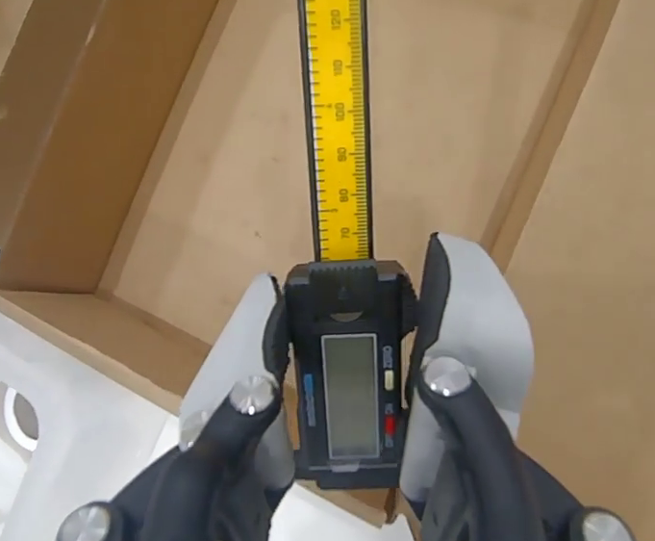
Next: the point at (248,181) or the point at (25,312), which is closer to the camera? I'd say the point at (25,312).
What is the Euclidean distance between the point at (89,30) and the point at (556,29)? ~22.7 cm
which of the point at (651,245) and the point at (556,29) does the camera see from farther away The point at (556,29) is the more distant one.
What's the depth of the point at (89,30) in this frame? 21.9 cm or so.
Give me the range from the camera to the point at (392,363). Somewhere near 12.0 cm.
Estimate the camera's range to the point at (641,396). About 15.8 cm from the camera.
